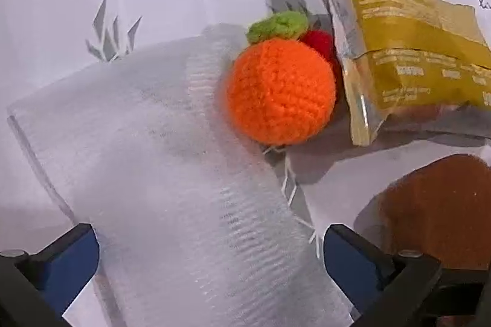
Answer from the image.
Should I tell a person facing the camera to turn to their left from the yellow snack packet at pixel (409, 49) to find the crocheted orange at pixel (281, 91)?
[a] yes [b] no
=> b
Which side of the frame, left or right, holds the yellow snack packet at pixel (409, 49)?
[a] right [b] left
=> a
